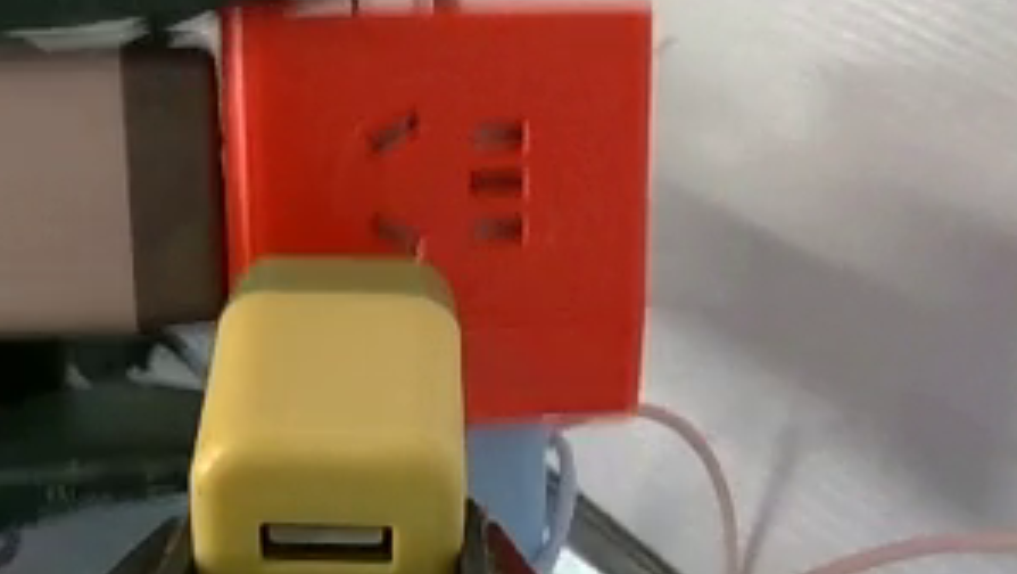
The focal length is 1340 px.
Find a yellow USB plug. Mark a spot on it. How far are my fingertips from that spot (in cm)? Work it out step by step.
Where the fingertips would meet: at (330, 550), depth ~ 14.9 cm
Yellow USB plug: at (332, 421), depth ~ 12.7 cm
Forward = object depth - fingertip depth = 12.7 - 14.9 = -2.2 cm
Right of the fingertips ~ 0.1 cm
Down from the fingertips ~ -1.5 cm
Straight-line distance = sqrt(forward**2 + right**2 + down**2) = sqrt((-2.2)**2 + 0.1**2 + (-1.5)**2) = 2.7 cm
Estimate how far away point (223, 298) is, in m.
0.191
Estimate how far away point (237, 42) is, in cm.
17.6
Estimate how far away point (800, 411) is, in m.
0.298
